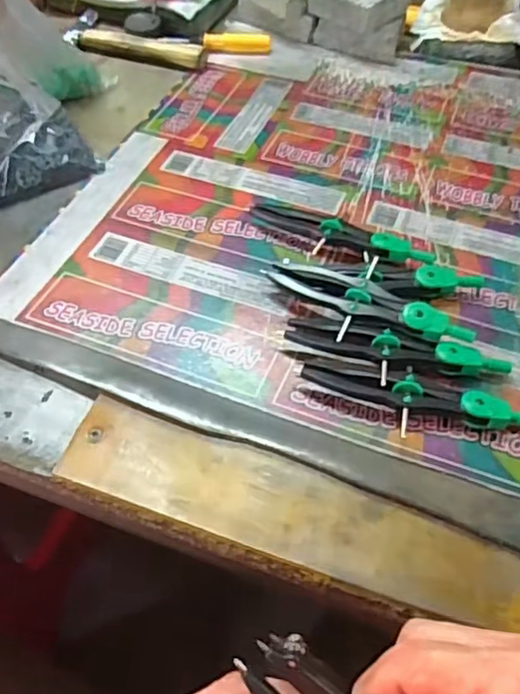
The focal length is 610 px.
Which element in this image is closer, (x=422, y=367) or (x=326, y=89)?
(x=422, y=367)

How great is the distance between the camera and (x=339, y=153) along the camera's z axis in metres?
0.534

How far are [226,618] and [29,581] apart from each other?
0.302 meters

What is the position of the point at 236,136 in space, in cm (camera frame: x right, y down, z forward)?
(-2.2, -19.0, 55.1)

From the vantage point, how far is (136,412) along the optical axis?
1.179 feet

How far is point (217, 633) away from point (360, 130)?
71.8cm

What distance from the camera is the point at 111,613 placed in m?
0.854

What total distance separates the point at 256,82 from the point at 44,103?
8.39 inches

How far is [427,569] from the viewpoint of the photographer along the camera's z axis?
305 mm

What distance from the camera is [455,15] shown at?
2.137 feet

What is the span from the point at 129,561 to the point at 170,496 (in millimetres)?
608

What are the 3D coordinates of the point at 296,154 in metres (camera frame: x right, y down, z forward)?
(0.032, -0.168, 0.533)

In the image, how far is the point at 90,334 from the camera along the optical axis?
39.9 centimetres

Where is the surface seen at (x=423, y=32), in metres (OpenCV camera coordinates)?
(0.171, -0.330, 0.649)

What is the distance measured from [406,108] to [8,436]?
1.521ft

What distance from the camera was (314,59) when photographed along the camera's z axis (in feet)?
2.109

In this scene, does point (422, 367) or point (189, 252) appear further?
point (189, 252)

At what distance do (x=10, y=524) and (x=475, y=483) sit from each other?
0.576m

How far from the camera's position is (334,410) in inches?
14.45

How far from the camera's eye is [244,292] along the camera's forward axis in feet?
1.394

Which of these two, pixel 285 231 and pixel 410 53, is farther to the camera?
pixel 410 53

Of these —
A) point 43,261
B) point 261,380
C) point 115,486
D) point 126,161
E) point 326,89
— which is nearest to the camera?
point 115,486

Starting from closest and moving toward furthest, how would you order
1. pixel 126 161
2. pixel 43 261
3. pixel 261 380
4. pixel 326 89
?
pixel 261 380 → pixel 43 261 → pixel 126 161 → pixel 326 89
